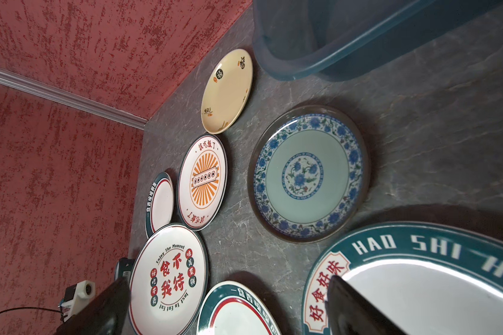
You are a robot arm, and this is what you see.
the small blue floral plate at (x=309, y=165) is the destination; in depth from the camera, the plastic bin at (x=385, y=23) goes farther
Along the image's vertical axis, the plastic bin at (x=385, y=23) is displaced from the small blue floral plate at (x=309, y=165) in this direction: up.
